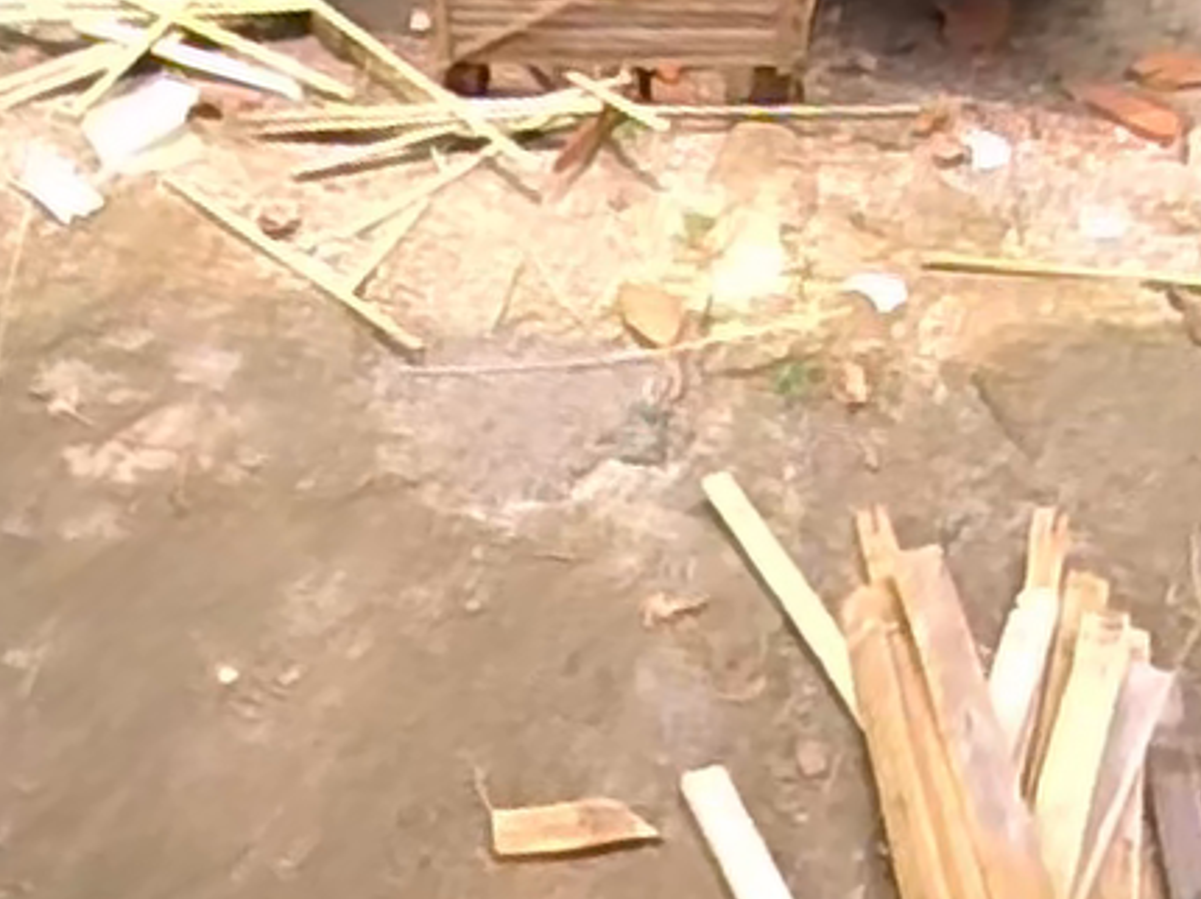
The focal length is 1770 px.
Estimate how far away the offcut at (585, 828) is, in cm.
109.5
